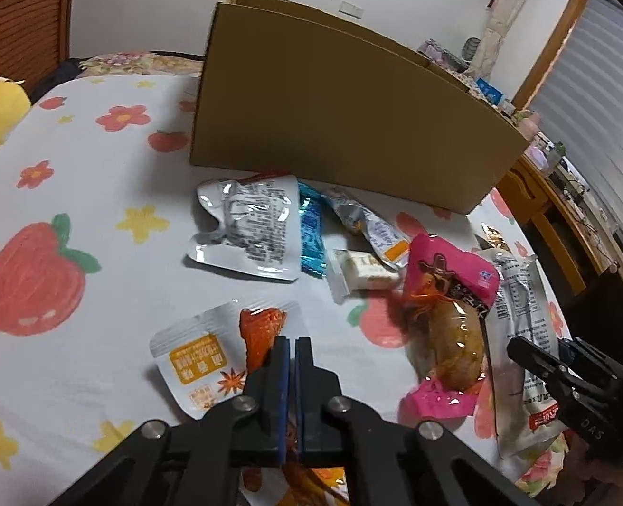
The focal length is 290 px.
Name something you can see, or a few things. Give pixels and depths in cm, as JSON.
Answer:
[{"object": "cardboard box", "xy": [345, 117], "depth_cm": 18.8}]

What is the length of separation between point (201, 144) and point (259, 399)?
174 mm

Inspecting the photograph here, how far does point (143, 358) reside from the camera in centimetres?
11.1

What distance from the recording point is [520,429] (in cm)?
14.7

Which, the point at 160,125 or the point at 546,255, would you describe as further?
the point at 546,255

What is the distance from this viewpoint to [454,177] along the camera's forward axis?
255mm

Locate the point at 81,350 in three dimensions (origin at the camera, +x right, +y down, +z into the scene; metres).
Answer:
(-0.107, 0.044, 0.099)

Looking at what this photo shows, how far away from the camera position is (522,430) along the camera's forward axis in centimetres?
14.6

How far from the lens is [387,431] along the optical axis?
0.063 meters

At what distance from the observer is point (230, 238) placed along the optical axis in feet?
0.517

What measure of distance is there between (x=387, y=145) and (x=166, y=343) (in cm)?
20.4

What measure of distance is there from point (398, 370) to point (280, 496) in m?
0.098

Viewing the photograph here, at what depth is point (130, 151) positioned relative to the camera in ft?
0.612

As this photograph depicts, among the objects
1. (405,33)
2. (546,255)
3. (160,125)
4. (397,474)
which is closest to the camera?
(397,474)

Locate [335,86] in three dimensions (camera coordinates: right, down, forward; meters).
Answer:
(0.017, -0.108, 0.166)

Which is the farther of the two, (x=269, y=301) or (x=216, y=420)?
(x=269, y=301)

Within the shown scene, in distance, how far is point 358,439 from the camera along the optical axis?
59 millimetres

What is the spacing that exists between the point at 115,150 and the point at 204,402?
0.198 metres
